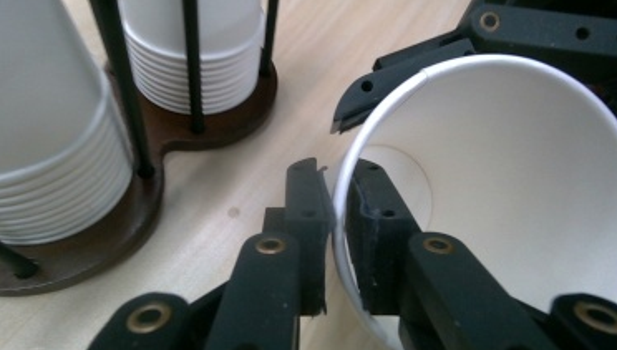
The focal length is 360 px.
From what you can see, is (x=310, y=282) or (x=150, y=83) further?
(x=150, y=83)

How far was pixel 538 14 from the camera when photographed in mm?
96

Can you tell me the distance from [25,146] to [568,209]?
6.27 inches

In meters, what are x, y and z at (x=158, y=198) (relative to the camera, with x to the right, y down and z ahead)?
(-0.077, 0.012, 0.182)

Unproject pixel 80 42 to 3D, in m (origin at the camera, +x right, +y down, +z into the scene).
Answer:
(-0.081, -0.047, 0.122)

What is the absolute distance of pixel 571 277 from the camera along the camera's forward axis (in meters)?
0.09

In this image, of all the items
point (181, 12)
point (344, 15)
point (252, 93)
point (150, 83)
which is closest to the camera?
point (181, 12)

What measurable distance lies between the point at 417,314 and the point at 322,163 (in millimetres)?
162

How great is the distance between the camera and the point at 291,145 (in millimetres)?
227

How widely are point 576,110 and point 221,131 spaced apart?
16.8 cm

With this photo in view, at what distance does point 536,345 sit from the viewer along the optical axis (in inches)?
1.77

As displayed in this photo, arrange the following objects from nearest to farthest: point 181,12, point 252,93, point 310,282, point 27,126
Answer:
point 310,282 < point 27,126 < point 181,12 < point 252,93

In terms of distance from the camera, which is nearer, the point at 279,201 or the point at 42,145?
the point at 42,145

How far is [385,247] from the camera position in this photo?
0.07 meters

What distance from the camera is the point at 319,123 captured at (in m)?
0.24

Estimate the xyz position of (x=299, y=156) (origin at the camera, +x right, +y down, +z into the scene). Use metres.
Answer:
(-0.006, -0.011, 0.223)

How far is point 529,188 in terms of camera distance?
0.331ft

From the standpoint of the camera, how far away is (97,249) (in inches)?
6.27

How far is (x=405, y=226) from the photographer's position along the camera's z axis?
0.228ft

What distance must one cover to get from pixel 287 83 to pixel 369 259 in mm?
202

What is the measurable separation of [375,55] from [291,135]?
11.5cm

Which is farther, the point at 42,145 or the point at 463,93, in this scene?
the point at 42,145
